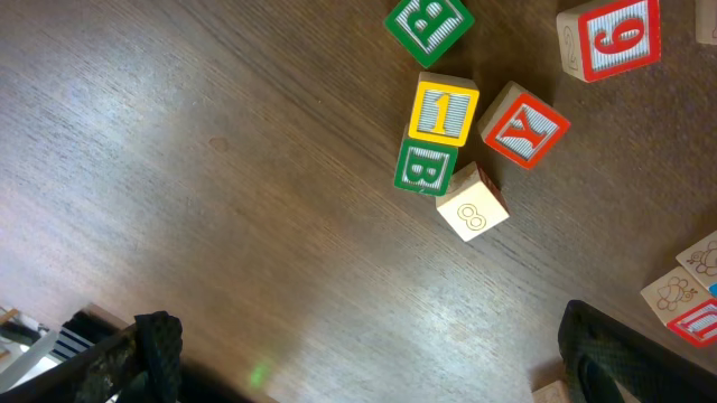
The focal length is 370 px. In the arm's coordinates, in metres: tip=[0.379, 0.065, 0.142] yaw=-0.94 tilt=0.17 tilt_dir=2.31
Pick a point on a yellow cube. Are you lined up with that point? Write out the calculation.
Yellow cube: pixel (446, 94)
Where the gripper would land: (394, 164)
Gap right in the picture ~ 0.024 m
Gap up in the picture ~ 0.040 m
Picture right, in the arm's axes = (cos(yaw), sin(yaw)) = (cos(-0.94), sin(-0.94)) = (0.590, -0.808)
Picture up, in the arm's axes = (-sin(yaw), cos(yaw)) = (0.808, 0.590)
Move = gap right * picture right + gap up * picture up = 0.024 * (0.590, -0.808) + 0.040 * (0.808, 0.590) = (0.046, 0.004) m
New position = tip + move = (0.379, 0.065) + (0.046, 0.004) = (0.425, 0.069) m
Length of the move = sqrt(0.046**2 + 0.004**2) = 0.046 m
Lined up (within 0.02 m)? 0.046 >= 0.02, so no
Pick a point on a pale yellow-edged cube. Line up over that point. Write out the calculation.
Pale yellow-edged cube: pixel (472, 207)
Where the gripper would land: (394, 164)
Gap right in the picture ~ 0.046 m
Gap up in the picture ~ -0.022 m
Picture right, in the arm's axes = (cos(yaw), sin(yaw)) = (cos(-0.94), sin(-0.94)) = (0.590, -0.808)
Picture up, in the arm's axes = (-sin(yaw), cos(yaw)) = (0.808, 0.590)
Move = gap right * picture right + gap up * picture up = 0.046 * (0.590, -0.808) + (-0.022) * (0.808, 0.590) = (0.009, -0.050) m
New position = tip + move = (0.379, 0.065) + (0.009, -0.050) = (0.388, 0.015) m
Length of the move = sqrt(0.009**2 + (-0.050)**2) = 0.051 m
Lined up before moving (within 0.02 m)? 0.051 >= 0.02, so no
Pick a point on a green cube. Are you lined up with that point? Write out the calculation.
Green cube: pixel (427, 158)
Where the gripper would land: (394, 164)
Gap right in the picture ~ 0.018 m
Gap up in the picture ~ 0.006 m
Picture right, in the arm's axes = (cos(yaw), sin(yaw)) = (cos(-0.94), sin(-0.94)) = (0.590, -0.808)
Picture up, in the arm's axes = (-sin(yaw), cos(yaw)) = (0.808, 0.590)
Move = gap right * picture right + gap up * picture up = 0.018 * (0.590, -0.808) + 0.006 * (0.808, 0.590) = (0.015, -0.011) m
New position = tip + move = (0.379, 0.065) + (0.015, -0.011) = (0.394, 0.054) m
Length of the move = sqrt(0.015**2 + (-0.011)**2) = 0.019 m
Lined up (within 0.02 m)? 0.019 < 0.02, so yes
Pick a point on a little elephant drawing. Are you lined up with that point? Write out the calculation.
Little elephant drawing: pixel (700, 256)
Where the gripper would land: (394, 164)
Gap right in the picture ~ 0.190 m
Gap up in the picture ~ -0.054 m
Picture right, in the arm's axes = (cos(yaw), sin(yaw)) = (cos(-0.94), sin(-0.94)) = (0.590, -0.808)
Picture up, in the arm's axes = (-sin(yaw), cos(yaw)) = (0.808, 0.590)
Move = gap right * picture right + gap up * picture up = 0.190 * (0.590, -0.808) + (-0.054) * (0.808, 0.590) = (0.068, -0.185) m
New position = tip + move = (0.379, 0.065) + (0.068, -0.185) = (0.447, -0.120) m
Length of the move = sqrt(0.068**2 + (-0.185)**2) = 0.197 m
Lined up (within 0.02 m)? 0.197 >= 0.02, so no
